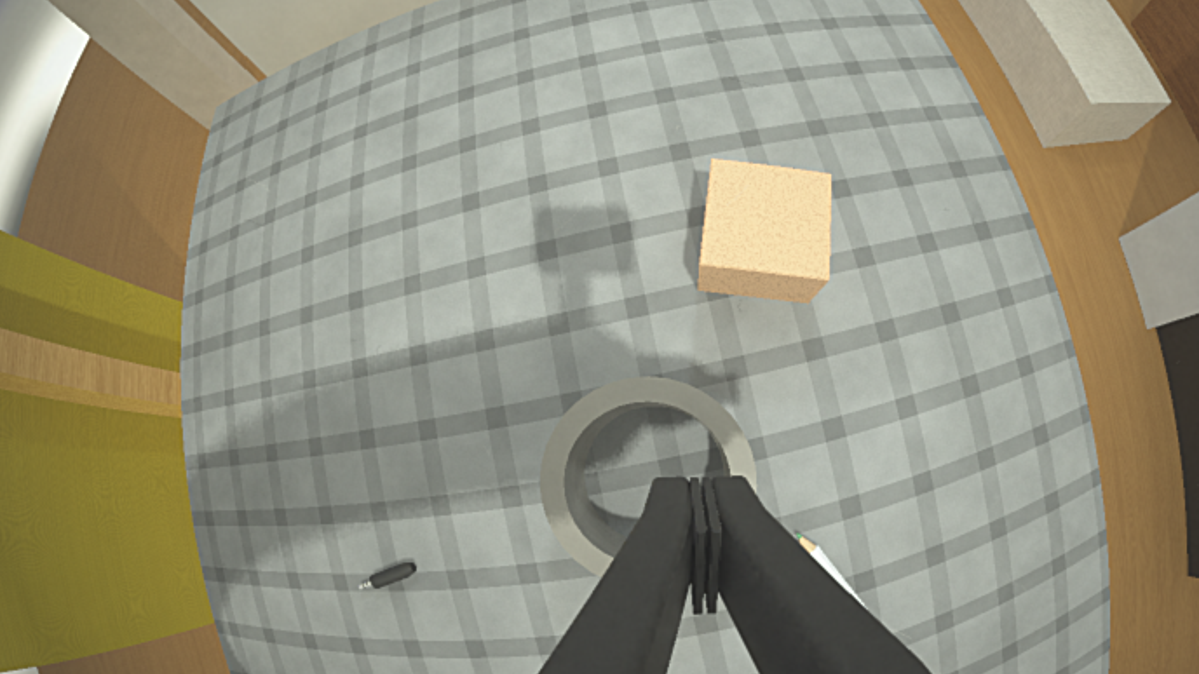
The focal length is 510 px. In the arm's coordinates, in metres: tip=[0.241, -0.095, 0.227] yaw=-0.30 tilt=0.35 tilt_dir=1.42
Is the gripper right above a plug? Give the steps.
Plug: at (389, 575)
Where the gripper would land: (693, 471)
Gap right in the picture ~ -0.180 m
Gap up in the picture ~ -0.075 m
Picture right, in the arm's axes = (cos(yaw), sin(yaw)) = (cos(-0.30), sin(-0.30)) = (0.955, -0.296)
Picture up, in the arm's axes = (-sin(yaw), cos(yaw)) = (0.296, 0.955)
Move = gap right * picture right + gap up * picture up = -0.180 * (0.955, -0.296) + (-0.075) * (0.296, 0.955) = (-0.194, -0.018) m
New position = tip + move = (0.241, -0.095) + (-0.194, -0.018) = (0.047, -0.113) m
Distance to move = sqrt((-0.194)**2 + (-0.018)**2) = 0.195 m
Lined up (within 0.02 m)? 0.195 >= 0.02, so no
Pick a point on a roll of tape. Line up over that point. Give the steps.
Roll of tape: at (570, 464)
Where the gripper would land: (693, 471)
Gap right in the picture ~ -0.058 m
Gap up in the picture ~ 0.006 m
Picture right, in the arm's axes = (cos(yaw), sin(yaw)) = (cos(-0.30), sin(-0.30)) = (0.955, -0.296)
Picture up, in the arm's axes = (-sin(yaw), cos(yaw)) = (0.296, 0.955)
Move = gap right * picture right + gap up * picture up = -0.058 * (0.955, -0.296) + 0.006 * (0.296, 0.955) = (-0.054, 0.023) m
New position = tip + move = (0.241, -0.095) + (-0.054, 0.023) = (0.187, -0.072) m
Distance to move = sqrt((-0.054)**2 + 0.023**2) = 0.059 m
Lined up already (within 0.02 m)? 0.059 >= 0.02, so no
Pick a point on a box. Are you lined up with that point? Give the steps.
Box: at (765, 232)
Where the gripper would land: (693, 471)
Gap right in the picture ~ 0.036 m
Gap up in the picture ~ 0.117 m
Picture right, in the arm's axes = (cos(yaw), sin(yaw)) = (cos(-0.30), sin(-0.30)) = (0.955, -0.296)
Picture up, in the arm's axes = (-sin(yaw), cos(yaw)) = (0.296, 0.955)
Move = gap right * picture right + gap up * picture up = 0.036 * (0.955, -0.296) + 0.117 * (0.296, 0.955) = (0.069, 0.101) m
New position = tip + move = (0.241, -0.095) + (0.069, 0.101) = (0.310, 0.006) m
Distance to move = sqrt(0.069**2 + 0.101**2) = 0.122 m
Lined up (within 0.02 m)? 0.122 >= 0.02, so no
